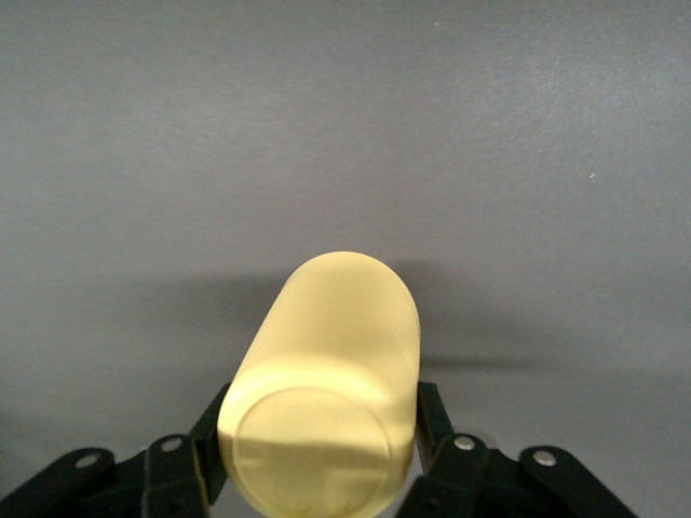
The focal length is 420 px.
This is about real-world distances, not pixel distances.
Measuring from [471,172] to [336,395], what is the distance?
0.502 ft

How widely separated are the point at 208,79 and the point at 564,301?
230mm

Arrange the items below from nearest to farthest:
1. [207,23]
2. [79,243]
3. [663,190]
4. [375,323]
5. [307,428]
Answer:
[307,428]
[375,323]
[663,190]
[207,23]
[79,243]

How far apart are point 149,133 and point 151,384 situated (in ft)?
0.52

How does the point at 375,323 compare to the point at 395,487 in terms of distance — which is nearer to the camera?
the point at 395,487

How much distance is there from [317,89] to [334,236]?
81 millimetres

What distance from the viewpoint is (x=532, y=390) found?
0.758ft

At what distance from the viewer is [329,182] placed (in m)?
0.23

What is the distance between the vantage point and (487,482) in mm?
101

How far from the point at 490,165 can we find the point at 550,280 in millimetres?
68

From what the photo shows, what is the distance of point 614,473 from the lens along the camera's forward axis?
231 mm

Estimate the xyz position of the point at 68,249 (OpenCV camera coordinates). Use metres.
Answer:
(-0.180, -0.007, 0.266)

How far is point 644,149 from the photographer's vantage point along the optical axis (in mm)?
204

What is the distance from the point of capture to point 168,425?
0.897ft

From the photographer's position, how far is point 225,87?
9.19 inches

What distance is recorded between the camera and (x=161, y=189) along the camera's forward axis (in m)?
0.25

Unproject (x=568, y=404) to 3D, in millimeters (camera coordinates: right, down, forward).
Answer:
(122, 79, 229)

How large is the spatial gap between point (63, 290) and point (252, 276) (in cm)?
13.2

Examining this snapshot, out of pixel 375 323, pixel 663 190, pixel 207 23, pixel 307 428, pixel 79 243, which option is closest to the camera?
pixel 307 428

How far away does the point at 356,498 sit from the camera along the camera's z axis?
0.12 metres

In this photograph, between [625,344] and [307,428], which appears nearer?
[307,428]

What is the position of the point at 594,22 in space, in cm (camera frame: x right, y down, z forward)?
(11.9, -11.5, 20.0)
